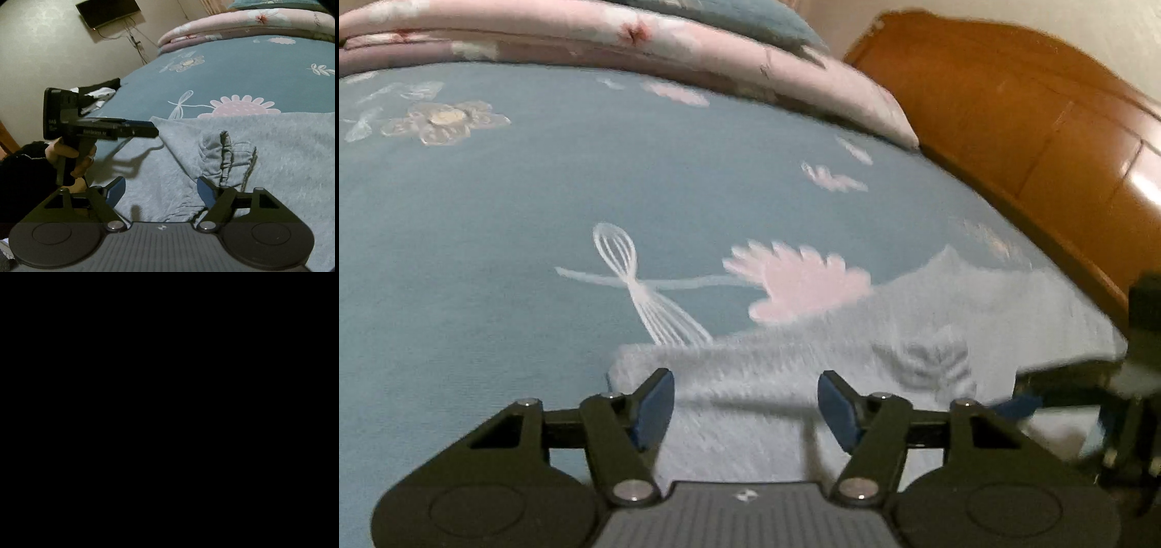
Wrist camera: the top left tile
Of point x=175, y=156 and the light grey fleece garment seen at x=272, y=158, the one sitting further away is point x=175, y=156.
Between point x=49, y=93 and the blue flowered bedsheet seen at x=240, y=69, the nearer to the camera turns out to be point x=49, y=93.
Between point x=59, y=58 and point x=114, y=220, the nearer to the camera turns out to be point x=114, y=220.
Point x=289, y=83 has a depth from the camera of two hundred twenty millimetres.
